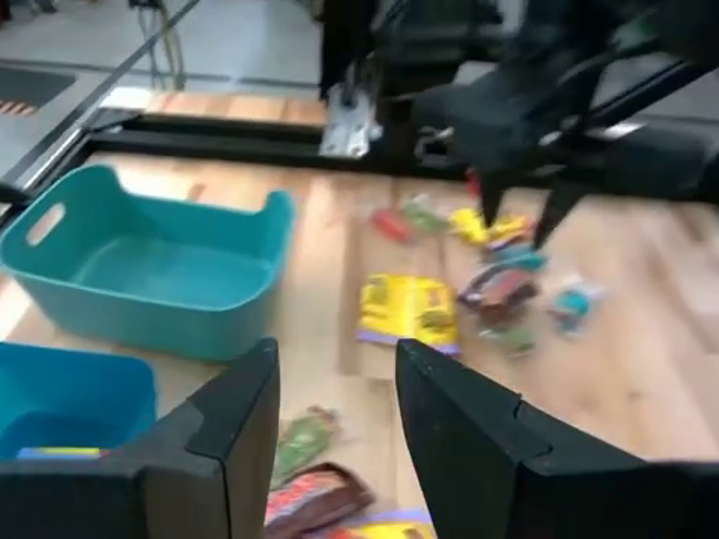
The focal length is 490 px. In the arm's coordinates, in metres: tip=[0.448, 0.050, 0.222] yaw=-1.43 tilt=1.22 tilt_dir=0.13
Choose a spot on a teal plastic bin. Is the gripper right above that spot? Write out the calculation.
Teal plastic bin: at (149, 274)
Spot straight below the gripper: below the picture
Error right in the picture ~ -0.137 m
Error up in the picture ~ 0.260 m
Picture right, in the arm's axes = (cos(yaw), sin(yaw)) = (cos(-1.43), sin(-1.43)) = (0.140, -0.990)
Picture up, in the arm's axes = (-sin(yaw), cos(yaw)) = (0.990, 0.140)
Move = error right * picture right + error up * picture up = -0.137 * (0.140, -0.990) + 0.260 * (0.990, 0.140) = (0.238, 0.172) m
Target = tip + move = (0.448, 0.050) + (0.238, 0.172) = (0.686, 0.222) m
Length of the move = sqrt(0.238**2 + 0.172**2) = 0.294 m
Lined up (within 0.02 m)? 0.294 >= 0.02, so no
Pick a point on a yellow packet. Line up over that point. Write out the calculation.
Yellow packet: at (405, 301)
Spot straight below the gripper: below the picture
Error right in the picture ~ 0.087 m
Error up in the picture ~ 0.229 m
Picture right, in the arm's axes = (cos(yaw), sin(yaw)) = (cos(-1.43), sin(-1.43)) = (0.140, -0.990)
Picture up, in the arm's axes = (-sin(yaw), cos(yaw)) = (0.990, 0.140)
Move = error right * picture right + error up * picture up = 0.087 * (0.140, -0.990) + 0.229 * (0.990, 0.140) = (0.239, -0.054) m
Target = tip + move = (0.448, 0.050) + (0.239, -0.054) = (0.687, -0.004) m
Length of the move = sqrt(0.239**2 + (-0.054)**2) = 0.245 m
Lined up already (within 0.02 m)? 0.245 >= 0.02, so no
